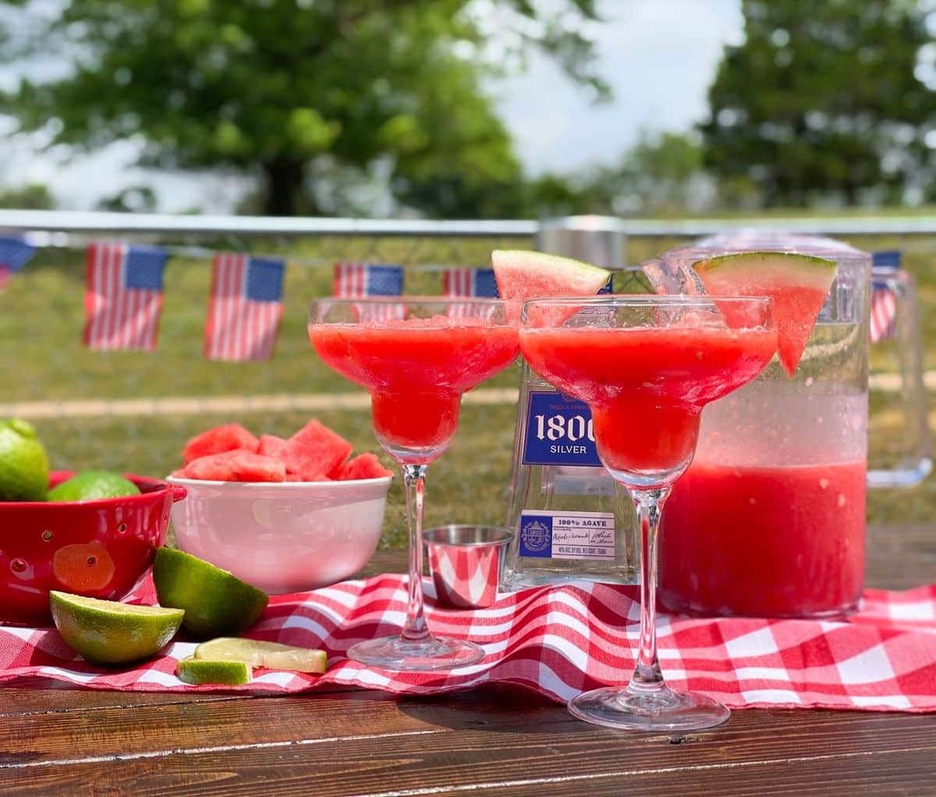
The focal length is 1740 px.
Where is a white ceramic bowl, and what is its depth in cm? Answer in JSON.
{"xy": [281, 528], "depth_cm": 95.6}
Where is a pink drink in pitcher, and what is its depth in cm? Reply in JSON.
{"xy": [781, 469], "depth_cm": 96.7}
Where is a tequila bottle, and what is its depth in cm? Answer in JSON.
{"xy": [562, 497], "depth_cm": 96.1}
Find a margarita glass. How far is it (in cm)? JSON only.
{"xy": [647, 435], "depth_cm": 81.0}
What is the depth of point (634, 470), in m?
0.814
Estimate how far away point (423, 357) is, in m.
0.879
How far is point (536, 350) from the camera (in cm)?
82.3
